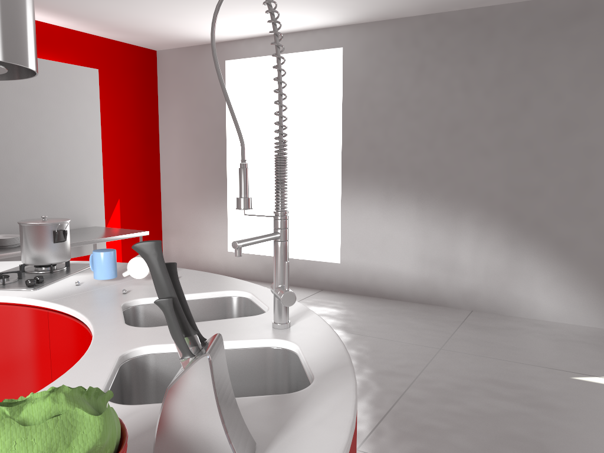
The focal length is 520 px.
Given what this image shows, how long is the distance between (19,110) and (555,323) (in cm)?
482

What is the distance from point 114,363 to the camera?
1.14 meters

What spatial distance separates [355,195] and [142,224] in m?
2.61

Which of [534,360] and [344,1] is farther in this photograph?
[344,1]

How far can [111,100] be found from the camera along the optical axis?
562 centimetres

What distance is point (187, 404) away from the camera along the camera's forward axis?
72cm

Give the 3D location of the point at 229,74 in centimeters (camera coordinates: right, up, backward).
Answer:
(-80, 167, -575)

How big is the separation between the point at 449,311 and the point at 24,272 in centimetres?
358

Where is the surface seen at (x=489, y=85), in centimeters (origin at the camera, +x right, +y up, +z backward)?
(157, 118, -440)

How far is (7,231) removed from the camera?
440 cm

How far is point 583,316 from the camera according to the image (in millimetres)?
4239

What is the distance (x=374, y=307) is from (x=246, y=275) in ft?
5.55

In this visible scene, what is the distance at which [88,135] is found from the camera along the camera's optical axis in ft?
16.5

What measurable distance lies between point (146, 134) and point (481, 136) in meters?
3.72

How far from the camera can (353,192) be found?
5110 mm

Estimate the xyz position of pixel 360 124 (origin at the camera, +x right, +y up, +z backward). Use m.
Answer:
(0.56, 0.97, -5.00)

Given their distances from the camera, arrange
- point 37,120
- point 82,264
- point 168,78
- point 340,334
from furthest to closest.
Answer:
1. point 168,78
2. point 37,120
3. point 340,334
4. point 82,264

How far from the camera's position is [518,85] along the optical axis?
4.29 meters

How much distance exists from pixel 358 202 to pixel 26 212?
2998 mm

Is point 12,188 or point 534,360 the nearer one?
point 534,360

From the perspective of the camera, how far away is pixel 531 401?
2.90m

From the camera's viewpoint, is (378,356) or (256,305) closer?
(256,305)

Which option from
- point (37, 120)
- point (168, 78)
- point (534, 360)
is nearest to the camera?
point (534, 360)
